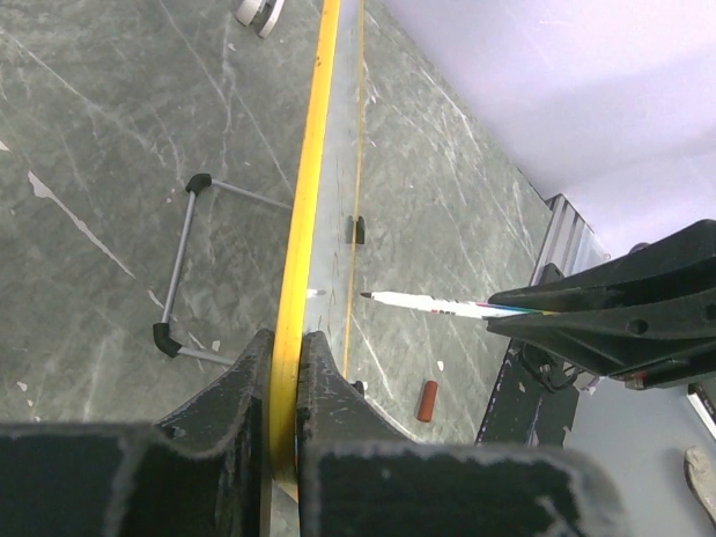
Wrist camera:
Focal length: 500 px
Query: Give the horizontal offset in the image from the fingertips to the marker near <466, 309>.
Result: 10.0 cm to the right
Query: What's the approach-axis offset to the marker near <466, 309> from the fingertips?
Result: 9.9 cm
